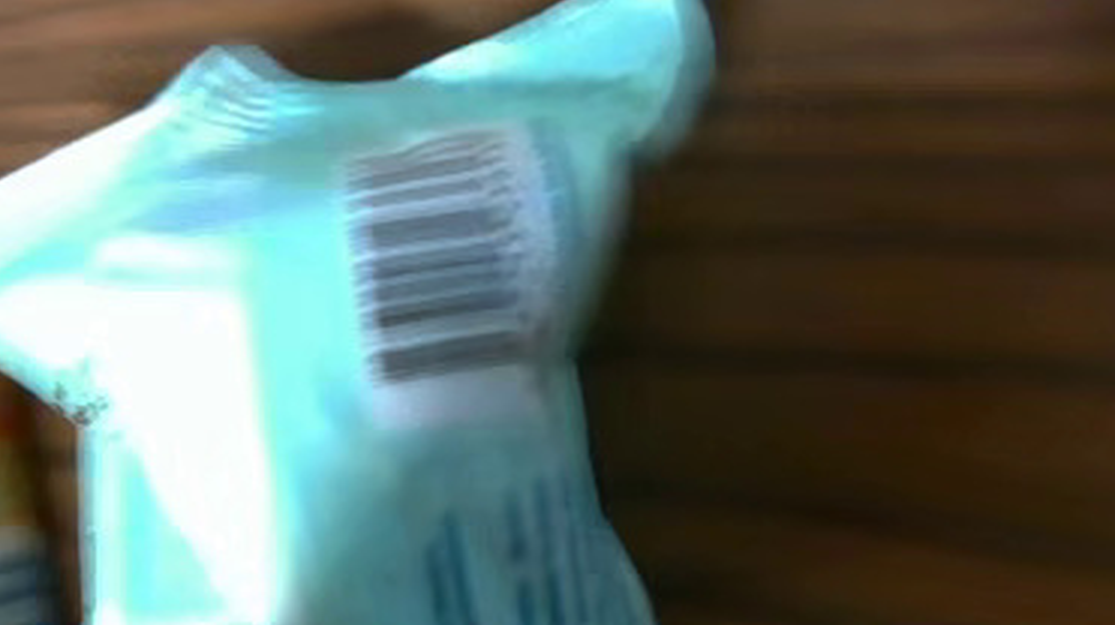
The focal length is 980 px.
To put a marker next to the mint-green pack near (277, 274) on the side farthest from the barcode, should it go on the left or right of the mint-green pack in the photo?
=> left
If the arm adds an item to the left end of the row formed by the barcode and the mint-green pack, which one does it go next to, the mint-green pack or the barcode?
=> the mint-green pack
